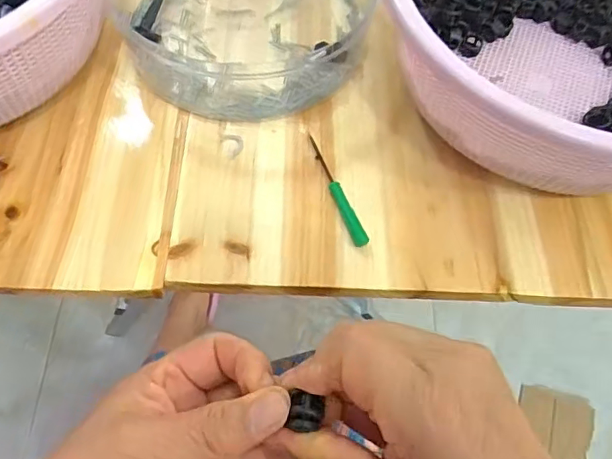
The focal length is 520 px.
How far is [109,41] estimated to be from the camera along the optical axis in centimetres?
41.2

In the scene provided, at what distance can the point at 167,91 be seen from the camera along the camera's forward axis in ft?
1.283

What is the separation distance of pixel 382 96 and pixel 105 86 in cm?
21.2

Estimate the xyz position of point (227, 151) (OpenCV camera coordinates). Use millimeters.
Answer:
(-56, -56, 370)

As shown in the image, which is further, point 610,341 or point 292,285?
point 610,341

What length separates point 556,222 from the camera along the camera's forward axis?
356mm

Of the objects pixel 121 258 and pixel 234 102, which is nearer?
pixel 121 258

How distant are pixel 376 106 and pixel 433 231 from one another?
0.371ft

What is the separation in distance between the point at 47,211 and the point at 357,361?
25.3 centimetres

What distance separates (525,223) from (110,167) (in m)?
0.288

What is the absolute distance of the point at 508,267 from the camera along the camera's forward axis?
13.18 inches

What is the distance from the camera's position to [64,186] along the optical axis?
35.2cm

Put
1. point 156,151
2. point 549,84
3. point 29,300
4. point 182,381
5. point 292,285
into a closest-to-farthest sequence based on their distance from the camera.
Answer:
point 182,381 < point 292,285 < point 156,151 < point 549,84 < point 29,300

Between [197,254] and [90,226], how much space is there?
0.075 m

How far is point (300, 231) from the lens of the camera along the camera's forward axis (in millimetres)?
342

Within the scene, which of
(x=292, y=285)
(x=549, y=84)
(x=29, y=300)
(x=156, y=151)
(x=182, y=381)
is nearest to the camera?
(x=182, y=381)

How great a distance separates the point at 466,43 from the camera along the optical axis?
1.366 feet

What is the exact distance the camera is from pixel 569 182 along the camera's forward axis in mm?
322

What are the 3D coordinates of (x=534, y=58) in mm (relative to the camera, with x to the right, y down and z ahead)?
(188, -141, 426)

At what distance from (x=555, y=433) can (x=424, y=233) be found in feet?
3.108

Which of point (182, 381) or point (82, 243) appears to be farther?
point (82, 243)

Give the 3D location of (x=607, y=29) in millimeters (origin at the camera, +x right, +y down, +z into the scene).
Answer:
(243, -161, 418)

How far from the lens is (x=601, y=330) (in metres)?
1.160
